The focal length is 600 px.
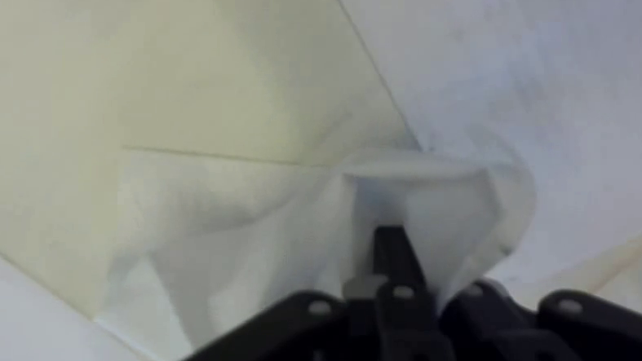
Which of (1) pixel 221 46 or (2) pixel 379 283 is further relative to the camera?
(1) pixel 221 46

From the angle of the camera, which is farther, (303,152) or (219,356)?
(303,152)

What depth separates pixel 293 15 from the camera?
17.5 centimetres

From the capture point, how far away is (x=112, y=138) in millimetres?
181

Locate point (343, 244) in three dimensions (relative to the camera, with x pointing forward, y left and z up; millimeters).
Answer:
(168, -6, -18)

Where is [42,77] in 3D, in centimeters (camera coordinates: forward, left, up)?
(17.2, 8.1, 3.0)

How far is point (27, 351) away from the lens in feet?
0.677

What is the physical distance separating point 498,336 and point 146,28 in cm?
12.6

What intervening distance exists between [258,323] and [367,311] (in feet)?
0.086

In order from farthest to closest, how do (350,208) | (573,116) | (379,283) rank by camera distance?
(573,116) → (350,208) → (379,283)

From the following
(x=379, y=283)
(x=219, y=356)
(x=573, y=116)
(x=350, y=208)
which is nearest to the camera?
(x=219, y=356)

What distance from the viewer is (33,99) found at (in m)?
0.174

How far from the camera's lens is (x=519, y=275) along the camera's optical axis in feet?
0.712

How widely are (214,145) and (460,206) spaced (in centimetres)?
7.7

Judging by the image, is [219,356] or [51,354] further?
[51,354]

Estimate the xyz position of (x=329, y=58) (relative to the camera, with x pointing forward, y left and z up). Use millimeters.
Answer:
(180, -2, 36)

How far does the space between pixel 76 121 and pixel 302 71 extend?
0.229ft

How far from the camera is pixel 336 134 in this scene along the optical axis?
0.189 m

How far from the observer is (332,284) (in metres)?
0.163

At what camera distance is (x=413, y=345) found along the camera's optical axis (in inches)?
3.97

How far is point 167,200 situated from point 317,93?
58mm

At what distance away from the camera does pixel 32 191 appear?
0.604ft

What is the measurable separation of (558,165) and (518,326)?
0.332 ft
